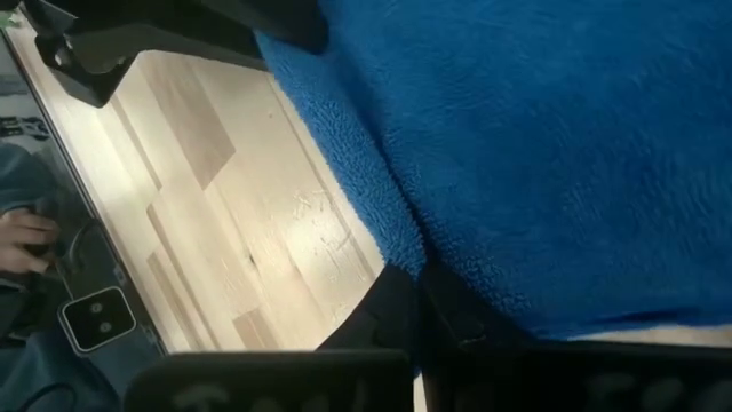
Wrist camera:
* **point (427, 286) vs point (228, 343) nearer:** point (427, 286)
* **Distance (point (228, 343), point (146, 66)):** 18.1 centimetres
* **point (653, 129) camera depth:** 8.5 centimetres
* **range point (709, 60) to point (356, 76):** 8.6 centimetres
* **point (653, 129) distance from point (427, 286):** 6.3 centimetres
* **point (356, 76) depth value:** 11.9 centimetres
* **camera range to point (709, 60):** 7.6 centimetres
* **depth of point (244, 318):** 22.9 centimetres
